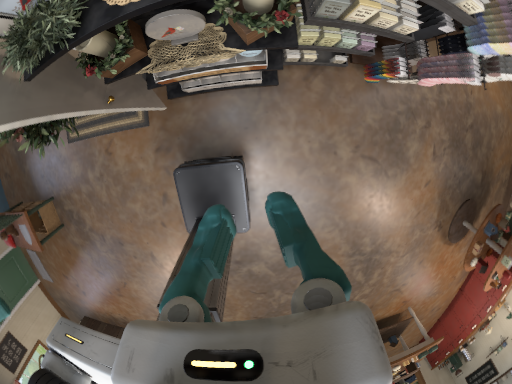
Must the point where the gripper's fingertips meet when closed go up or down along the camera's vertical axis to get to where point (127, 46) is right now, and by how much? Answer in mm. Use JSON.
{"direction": "up", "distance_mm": 388}

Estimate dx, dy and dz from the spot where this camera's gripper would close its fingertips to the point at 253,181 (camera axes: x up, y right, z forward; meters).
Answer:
(0.083, -0.013, 1.247)

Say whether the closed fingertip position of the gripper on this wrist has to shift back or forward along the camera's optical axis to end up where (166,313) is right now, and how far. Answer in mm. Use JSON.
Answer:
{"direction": "back", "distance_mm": 59}

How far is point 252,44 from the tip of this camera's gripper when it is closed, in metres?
0.54

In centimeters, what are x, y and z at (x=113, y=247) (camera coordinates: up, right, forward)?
(-53.4, -137.1, 159.8)

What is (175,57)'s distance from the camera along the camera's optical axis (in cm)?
46.4

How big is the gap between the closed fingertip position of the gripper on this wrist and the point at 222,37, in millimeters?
557

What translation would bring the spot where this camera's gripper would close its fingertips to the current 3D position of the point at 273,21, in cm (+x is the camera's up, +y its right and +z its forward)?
(38.2, 4.1, 21.4)

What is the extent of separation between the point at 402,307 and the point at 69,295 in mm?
5109

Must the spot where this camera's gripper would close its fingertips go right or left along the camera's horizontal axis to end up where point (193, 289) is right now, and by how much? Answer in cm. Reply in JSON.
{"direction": "left", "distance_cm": 2.3}

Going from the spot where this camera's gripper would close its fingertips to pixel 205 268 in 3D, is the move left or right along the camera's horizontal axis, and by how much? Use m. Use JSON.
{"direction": "left", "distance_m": 0.020}

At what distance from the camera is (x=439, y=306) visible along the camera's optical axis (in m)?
2.27

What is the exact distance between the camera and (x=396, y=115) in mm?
1184

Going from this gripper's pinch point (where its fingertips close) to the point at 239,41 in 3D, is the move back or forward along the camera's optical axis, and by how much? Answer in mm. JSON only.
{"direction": "forward", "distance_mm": 335}

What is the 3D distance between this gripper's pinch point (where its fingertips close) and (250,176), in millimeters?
1240

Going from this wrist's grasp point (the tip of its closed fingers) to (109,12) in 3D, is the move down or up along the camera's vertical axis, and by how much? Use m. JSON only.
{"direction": "up", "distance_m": 0.286}

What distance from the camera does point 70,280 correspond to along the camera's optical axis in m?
1.88

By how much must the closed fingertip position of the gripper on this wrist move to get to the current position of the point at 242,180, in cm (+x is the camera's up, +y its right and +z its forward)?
(7.6, -6.9, 98.6)

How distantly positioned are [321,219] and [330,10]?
52.64 inches

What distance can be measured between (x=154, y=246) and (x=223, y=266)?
5.779 feet
